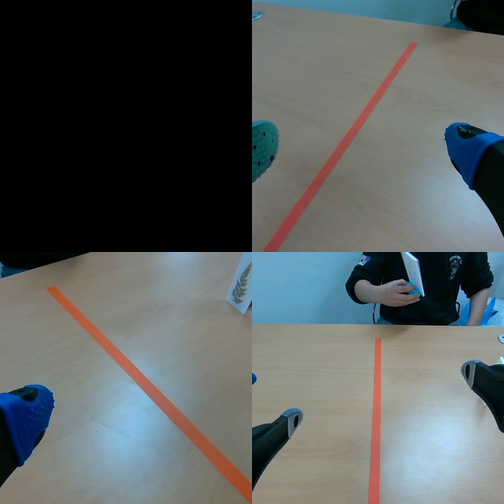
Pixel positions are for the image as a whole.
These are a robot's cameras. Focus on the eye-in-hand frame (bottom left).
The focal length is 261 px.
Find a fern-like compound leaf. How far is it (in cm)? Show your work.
Position in the image: (243, 280)
Edge pixels: (235, 302), (248, 264)
Apparent size = √((248 − 235)² + (302 − 264)²) = 40 px
Real size ≈ 7.3 cm
Distance = focal length × real size ÷ apparent size = 261 × 7.3 ÷ 40 = 47.6 cm
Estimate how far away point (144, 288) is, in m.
0.570
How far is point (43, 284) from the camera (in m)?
0.564
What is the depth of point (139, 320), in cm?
49.7
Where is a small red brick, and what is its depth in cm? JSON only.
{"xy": [251, 303], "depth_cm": 53.3}
